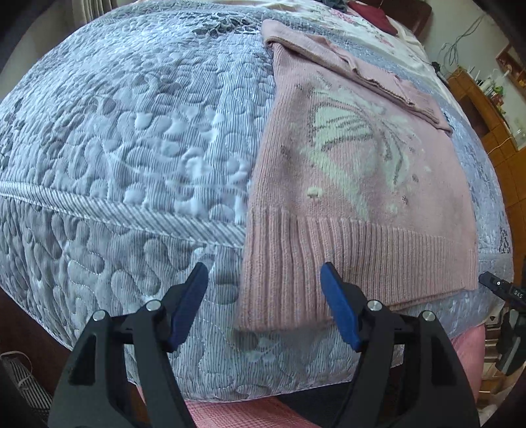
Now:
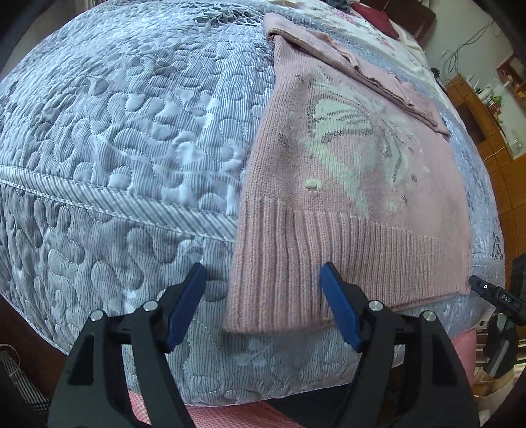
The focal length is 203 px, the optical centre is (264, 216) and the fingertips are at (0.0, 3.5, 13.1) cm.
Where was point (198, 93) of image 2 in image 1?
[203, 108]
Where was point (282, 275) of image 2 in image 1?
[287, 278]
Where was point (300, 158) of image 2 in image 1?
[302, 168]
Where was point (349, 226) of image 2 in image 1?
[350, 229]
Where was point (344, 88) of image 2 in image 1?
[343, 93]
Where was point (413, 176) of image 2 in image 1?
[414, 177]
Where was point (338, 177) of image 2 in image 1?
[338, 184]
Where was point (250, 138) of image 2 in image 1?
[254, 151]
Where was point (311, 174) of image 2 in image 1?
[313, 182]
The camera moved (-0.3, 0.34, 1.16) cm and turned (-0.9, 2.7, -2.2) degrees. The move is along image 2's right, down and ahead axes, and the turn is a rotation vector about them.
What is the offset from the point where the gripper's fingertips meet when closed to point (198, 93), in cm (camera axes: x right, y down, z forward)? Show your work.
In image 1: (203, 108)
Lens distortion: too large to triangulate
Depth ≈ 14.9 cm
Right of the camera ≈ -5.8 cm
Down from the camera ≈ -11.0 cm
From the fingertips = (right, down, depth) − fingertips = (-5.8, -11.0, 14.9) − (0.0, 3.5, 13.1) = (-5.8, -14.5, 1.8) cm
Would the fingertips close on that exact spot? no
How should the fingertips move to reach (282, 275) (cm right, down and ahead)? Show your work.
In image 1: (287, 278)
Lens distortion: small
With the camera's turn undone = (287, 278) rotated by (0.9, -2.7, 2.2) degrees = (275, 275)
Shift in x = 275 − 282 = -7 px, too small to triangulate
Depth ≈ 11.2 cm
Right of the camera = (x − centre x) × depth / focal length = (282 − 264) × 11.2 / 203 = 1.0 cm
Down from the camera = (y − centre y) × depth / focal length = (275 − 216) × 11.2 / 203 = 3.3 cm
From the fingertips = (right, down, depth) − fingertips = (1.0, 3.3, 11.2) − (0.0, 3.5, 13.1) = (1.0, -0.2, -1.9) cm
Would the fingertips close on that exact spot? yes
